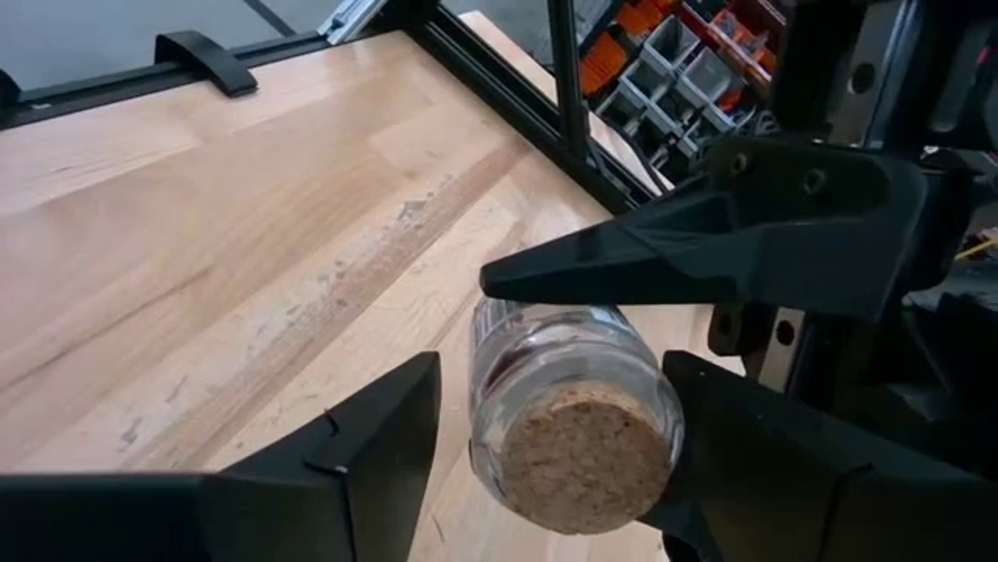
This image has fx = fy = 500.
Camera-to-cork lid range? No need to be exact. 8 centimeters.
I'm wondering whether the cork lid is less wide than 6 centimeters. Yep.
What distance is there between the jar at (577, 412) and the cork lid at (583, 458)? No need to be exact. 1 centimeter.
